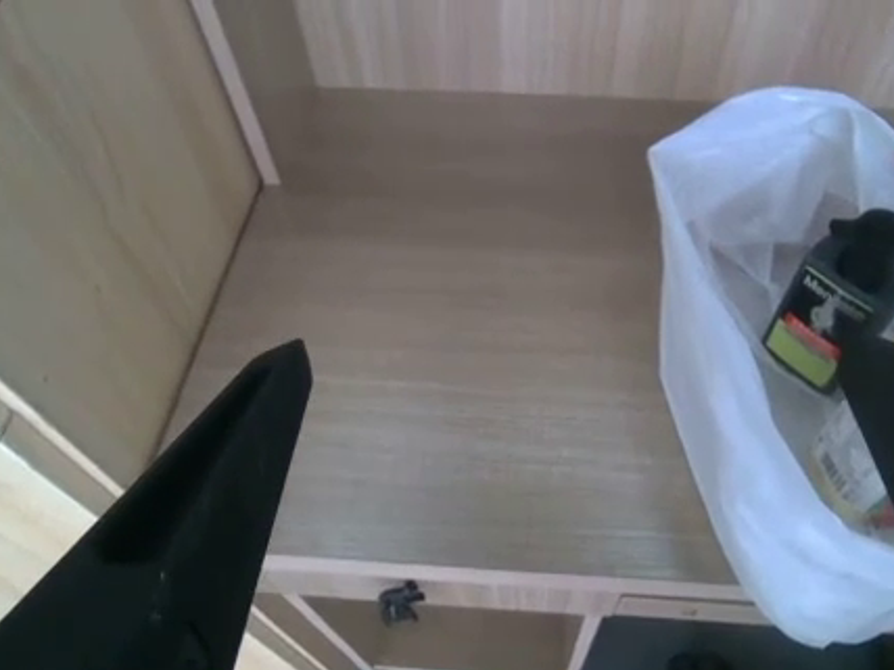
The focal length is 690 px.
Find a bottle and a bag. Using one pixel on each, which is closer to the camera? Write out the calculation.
Bottle: pixel (849, 293), depth ~ 40.7 cm
Bag: pixel (788, 159), depth ~ 48.6 cm
Compare the depths: 40.7 < 48.6
Closer to the camera: bottle
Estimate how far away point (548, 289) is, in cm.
52.3
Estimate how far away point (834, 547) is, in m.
0.320
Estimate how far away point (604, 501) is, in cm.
42.9
